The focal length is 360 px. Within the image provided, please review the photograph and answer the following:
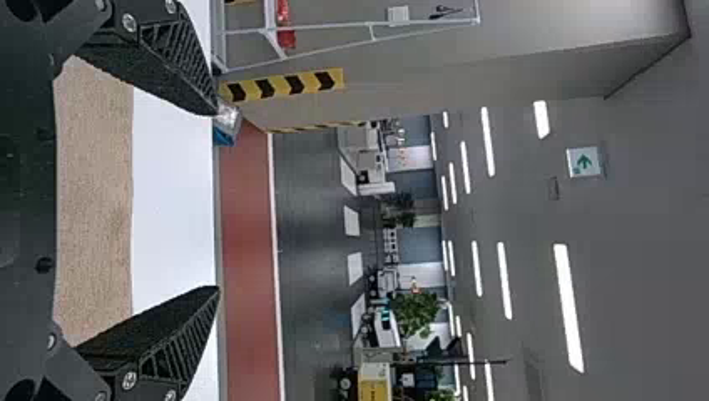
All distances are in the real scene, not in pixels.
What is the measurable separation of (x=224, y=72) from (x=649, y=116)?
2.704 meters

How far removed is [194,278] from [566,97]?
2.954 metres

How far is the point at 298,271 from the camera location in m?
3.804

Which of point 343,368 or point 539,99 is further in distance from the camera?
point 343,368

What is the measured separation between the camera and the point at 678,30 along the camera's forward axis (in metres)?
1.942

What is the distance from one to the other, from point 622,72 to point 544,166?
181.8 centimetres

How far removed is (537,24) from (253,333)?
275.5 centimetres

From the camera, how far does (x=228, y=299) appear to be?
2.363m

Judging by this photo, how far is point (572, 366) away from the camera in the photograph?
370.9 cm

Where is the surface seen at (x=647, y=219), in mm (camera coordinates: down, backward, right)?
(138, -2389, 1914)

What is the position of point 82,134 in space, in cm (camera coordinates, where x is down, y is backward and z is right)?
(-5.7, -32.0, -24.6)

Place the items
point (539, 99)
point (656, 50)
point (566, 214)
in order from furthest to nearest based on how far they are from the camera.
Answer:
point (566, 214) → point (539, 99) → point (656, 50)

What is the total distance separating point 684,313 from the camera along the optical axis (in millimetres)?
2148

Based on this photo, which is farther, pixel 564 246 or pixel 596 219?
pixel 564 246

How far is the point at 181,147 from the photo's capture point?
48.1 cm

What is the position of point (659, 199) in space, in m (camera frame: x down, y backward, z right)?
(0.005, -2.266, 1.889)

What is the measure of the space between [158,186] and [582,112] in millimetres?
3510

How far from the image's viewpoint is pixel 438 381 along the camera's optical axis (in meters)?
11.789

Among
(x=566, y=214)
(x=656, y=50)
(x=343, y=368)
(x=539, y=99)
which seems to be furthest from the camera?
(x=343, y=368)

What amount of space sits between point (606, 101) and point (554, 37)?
107.4cm

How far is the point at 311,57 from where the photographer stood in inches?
87.29

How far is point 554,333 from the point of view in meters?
4.184
